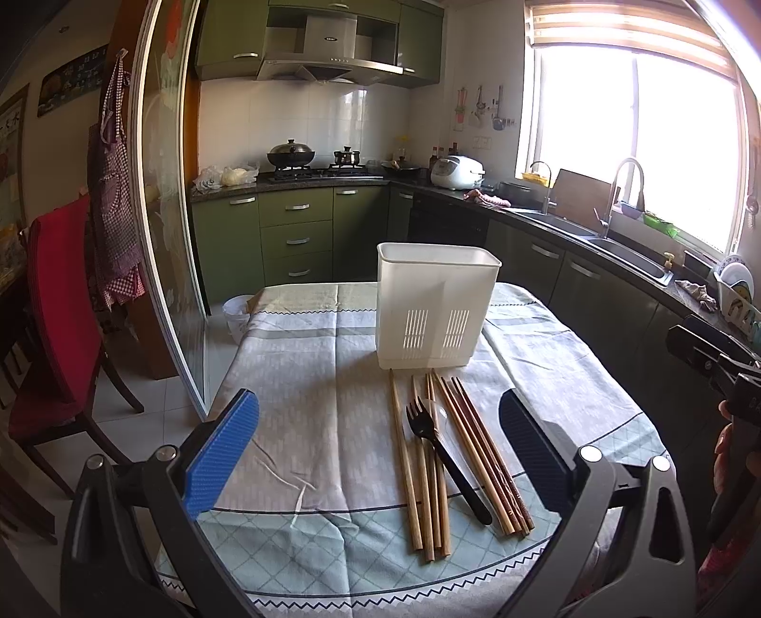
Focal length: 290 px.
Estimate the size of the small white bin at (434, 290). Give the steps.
Real span ~ 16.3 cm
Opposite edges: (436, 367), (439, 244)
Apparent span = sqrt((439 - 436)**2 + (367 - 244)**2) = 123 px
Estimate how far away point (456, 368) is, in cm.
39.8
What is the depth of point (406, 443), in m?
0.290
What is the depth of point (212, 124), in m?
1.506
